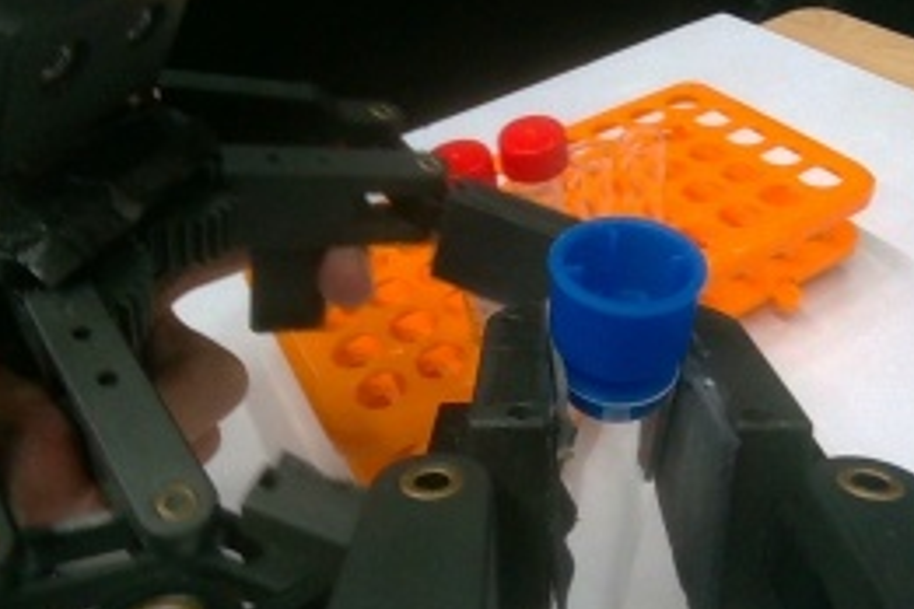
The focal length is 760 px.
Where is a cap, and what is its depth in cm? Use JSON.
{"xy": [628, 267], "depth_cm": 7.0}
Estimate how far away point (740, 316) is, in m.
0.329
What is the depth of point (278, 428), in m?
0.309
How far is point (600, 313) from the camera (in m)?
0.063
